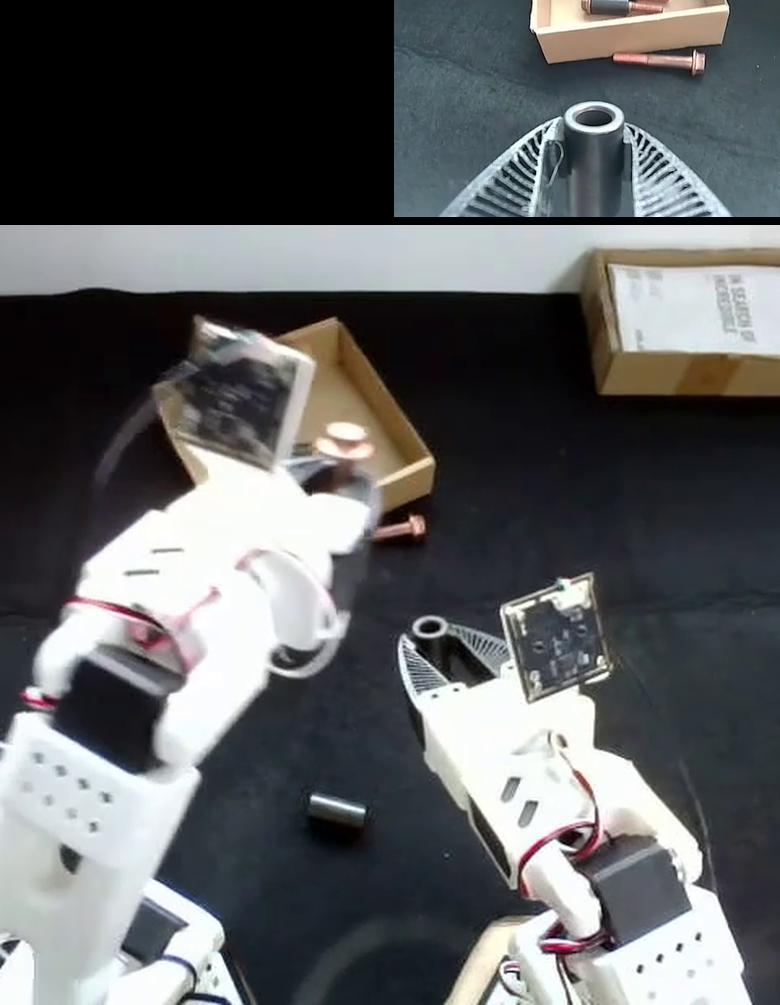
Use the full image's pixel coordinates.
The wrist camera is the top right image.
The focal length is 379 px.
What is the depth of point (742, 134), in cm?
27.9
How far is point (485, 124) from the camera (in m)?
0.30
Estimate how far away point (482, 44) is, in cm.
35.0
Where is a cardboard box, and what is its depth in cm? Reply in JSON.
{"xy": [630, 33], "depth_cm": 30.4}
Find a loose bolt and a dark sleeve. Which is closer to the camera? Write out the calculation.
Loose bolt: at (659, 59), depth ~ 31.5 cm
Dark sleeve: at (595, 166), depth ~ 11.9 cm
Comparison: 11.9 < 31.5
Closer to the camera: dark sleeve
